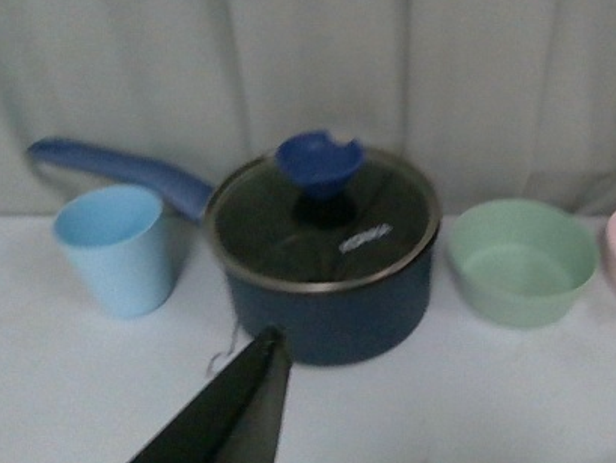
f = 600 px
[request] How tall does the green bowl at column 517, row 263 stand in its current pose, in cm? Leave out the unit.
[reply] 4.9
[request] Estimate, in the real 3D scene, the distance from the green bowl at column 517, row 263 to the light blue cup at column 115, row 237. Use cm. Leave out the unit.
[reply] 33.9
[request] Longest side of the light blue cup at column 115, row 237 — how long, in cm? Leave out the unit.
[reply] 10.2
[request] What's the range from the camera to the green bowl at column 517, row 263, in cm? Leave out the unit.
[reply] 53.4
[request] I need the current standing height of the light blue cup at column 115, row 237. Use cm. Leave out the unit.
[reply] 8.3
